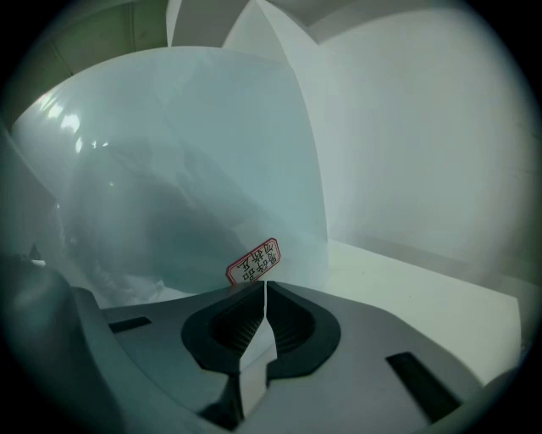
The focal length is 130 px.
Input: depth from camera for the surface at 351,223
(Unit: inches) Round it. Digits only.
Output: 12
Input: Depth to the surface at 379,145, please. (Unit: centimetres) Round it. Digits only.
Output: 25
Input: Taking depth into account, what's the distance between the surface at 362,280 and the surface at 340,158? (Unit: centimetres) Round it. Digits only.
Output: 29
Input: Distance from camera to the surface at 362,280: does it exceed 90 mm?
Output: yes
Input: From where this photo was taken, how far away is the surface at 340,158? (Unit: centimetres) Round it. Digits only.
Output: 29
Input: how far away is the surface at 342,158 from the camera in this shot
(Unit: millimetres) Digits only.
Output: 297
